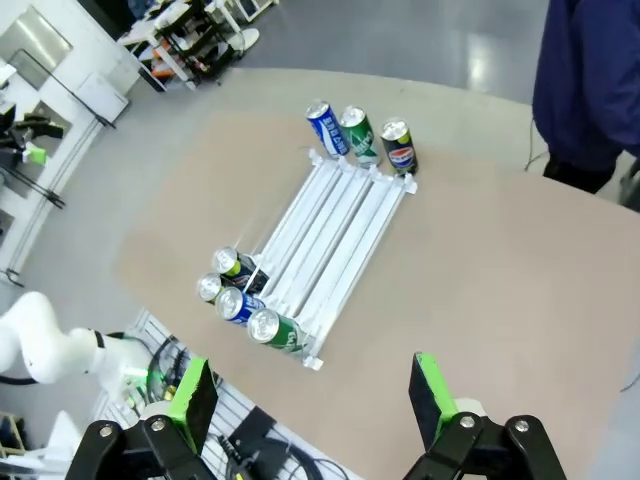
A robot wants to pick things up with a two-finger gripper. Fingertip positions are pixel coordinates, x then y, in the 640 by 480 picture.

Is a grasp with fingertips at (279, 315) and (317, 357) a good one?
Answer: No

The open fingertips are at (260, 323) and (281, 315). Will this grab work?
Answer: No

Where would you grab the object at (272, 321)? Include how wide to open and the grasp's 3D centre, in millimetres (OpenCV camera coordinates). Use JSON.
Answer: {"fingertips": [[274, 355], [285, 307]], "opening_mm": 74, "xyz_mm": [-60, 120, 526]}

